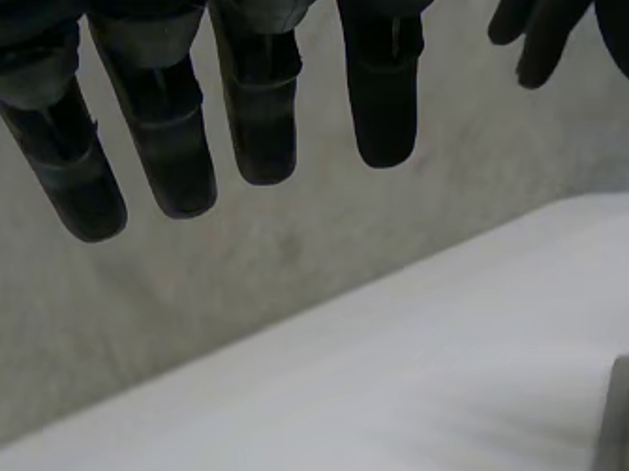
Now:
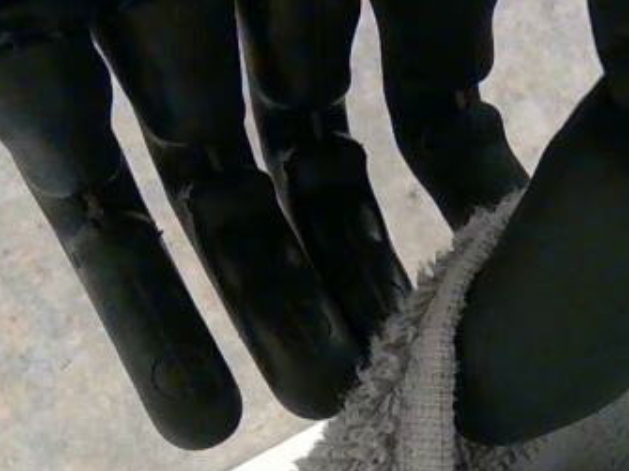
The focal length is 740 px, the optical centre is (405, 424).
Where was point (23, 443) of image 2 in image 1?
out of view
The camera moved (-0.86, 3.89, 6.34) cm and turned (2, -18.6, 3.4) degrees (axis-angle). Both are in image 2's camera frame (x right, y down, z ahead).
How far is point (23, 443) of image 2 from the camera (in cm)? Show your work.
In image 1: out of view, so can't triangulate
Depth by eye ≈ 62.8 cm
